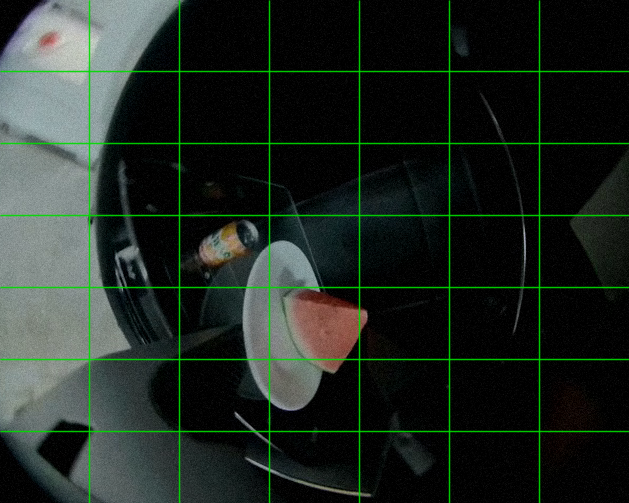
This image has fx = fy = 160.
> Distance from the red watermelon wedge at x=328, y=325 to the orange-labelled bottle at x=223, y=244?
Approx. 23.2 cm.
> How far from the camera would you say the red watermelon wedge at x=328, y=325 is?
Approx. 11.5 cm.
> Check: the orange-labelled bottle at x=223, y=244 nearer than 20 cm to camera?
No.
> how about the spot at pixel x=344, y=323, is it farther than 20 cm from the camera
No.
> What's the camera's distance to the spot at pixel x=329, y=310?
Approx. 11.5 cm.
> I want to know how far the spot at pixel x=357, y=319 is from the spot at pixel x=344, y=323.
Approx. 1.0 cm.
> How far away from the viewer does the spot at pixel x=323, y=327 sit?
Approx. 11.5 cm.
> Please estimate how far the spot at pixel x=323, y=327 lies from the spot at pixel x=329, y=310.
Approx. 1.4 cm.
